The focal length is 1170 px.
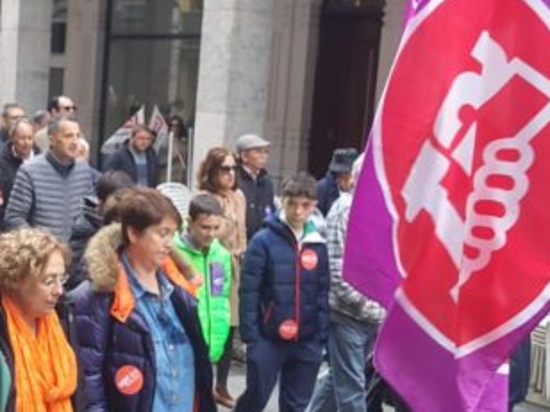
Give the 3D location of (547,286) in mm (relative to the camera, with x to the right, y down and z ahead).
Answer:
(620, 188, 2868)

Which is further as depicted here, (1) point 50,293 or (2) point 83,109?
(2) point 83,109

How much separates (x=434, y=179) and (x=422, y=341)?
0.42 meters

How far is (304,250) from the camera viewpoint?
21.5ft

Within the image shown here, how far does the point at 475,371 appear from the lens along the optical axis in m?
2.94

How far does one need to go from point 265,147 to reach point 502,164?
657 cm

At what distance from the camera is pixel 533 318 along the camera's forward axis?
113 inches

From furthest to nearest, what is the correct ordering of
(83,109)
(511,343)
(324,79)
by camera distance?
(83,109) > (324,79) > (511,343)

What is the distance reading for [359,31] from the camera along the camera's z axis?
640 inches

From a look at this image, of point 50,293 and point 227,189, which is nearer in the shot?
point 50,293

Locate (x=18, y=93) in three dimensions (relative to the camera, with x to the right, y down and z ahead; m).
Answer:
(-3.32, -1.48, 14.96)

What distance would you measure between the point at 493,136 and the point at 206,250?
3.37 m

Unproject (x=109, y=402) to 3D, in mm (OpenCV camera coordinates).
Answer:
(-597, 718, 4223)

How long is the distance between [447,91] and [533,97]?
0.25 metres

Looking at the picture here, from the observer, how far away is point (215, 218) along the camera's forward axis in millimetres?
6102

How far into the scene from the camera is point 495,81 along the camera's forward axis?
9.84ft

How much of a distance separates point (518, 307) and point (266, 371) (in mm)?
3616

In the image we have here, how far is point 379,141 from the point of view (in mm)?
3272

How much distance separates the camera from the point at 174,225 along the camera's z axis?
455 centimetres

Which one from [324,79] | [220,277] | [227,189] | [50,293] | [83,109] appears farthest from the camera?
[83,109]

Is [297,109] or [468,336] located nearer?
[468,336]

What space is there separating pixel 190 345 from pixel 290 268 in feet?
6.31

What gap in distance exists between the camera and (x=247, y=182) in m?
9.42
